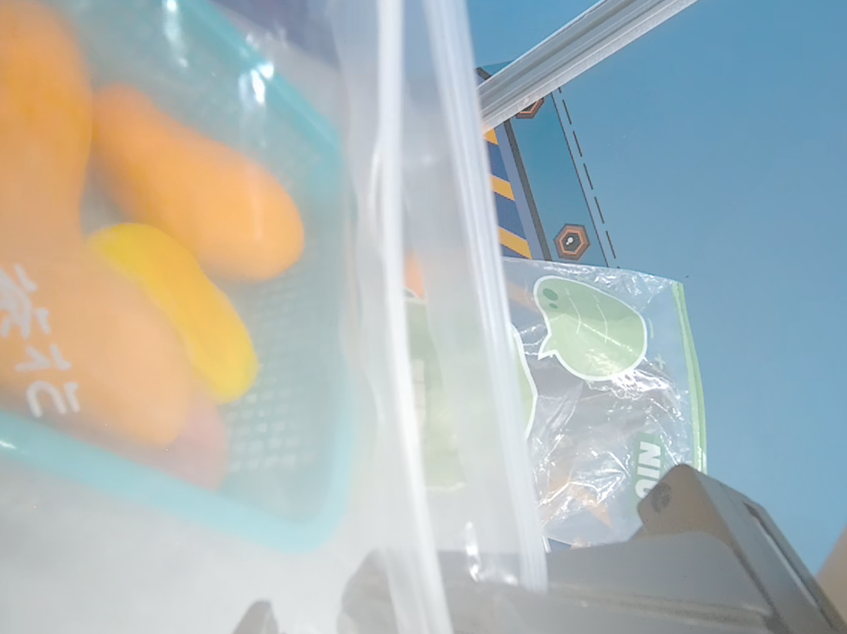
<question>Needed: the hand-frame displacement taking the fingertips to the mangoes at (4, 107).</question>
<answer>The move is 182 millimeters left, 48 millimeters up and 220 millimeters forward.</answer>
